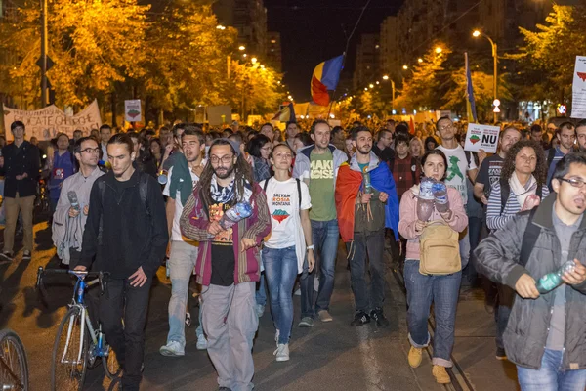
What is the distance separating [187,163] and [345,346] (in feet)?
7.64

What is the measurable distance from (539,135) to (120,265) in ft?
34.1

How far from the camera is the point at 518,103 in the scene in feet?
251

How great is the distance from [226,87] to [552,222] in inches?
1893

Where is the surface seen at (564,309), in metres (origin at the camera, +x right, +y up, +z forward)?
(1.36, -0.57, 4.34)

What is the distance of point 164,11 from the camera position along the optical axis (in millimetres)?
35094

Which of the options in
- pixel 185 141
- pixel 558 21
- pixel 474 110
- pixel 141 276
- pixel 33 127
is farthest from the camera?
pixel 558 21

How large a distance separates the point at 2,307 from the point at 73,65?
20992 mm

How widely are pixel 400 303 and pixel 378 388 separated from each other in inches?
139

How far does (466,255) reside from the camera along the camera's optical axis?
8984mm

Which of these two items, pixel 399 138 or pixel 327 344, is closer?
pixel 327 344

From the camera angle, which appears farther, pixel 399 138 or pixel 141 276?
pixel 399 138

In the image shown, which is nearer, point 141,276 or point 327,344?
point 141,276

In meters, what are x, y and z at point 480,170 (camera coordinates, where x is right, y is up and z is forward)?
(1.99, 0.27, 9.19)

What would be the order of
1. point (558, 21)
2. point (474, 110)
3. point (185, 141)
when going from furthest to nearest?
point (558, 21) → point (474, 110) → point (185, 141)

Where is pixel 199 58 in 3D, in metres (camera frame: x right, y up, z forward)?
(-3.84, 5.65, 35.56)

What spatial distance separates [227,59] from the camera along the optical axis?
5431 centimetres

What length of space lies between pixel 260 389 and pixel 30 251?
8070 mm

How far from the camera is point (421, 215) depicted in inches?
273

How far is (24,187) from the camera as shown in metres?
13.8

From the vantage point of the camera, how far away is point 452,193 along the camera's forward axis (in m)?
7.06

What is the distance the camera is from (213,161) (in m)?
6.44

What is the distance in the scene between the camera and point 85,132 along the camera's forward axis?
23766 mm
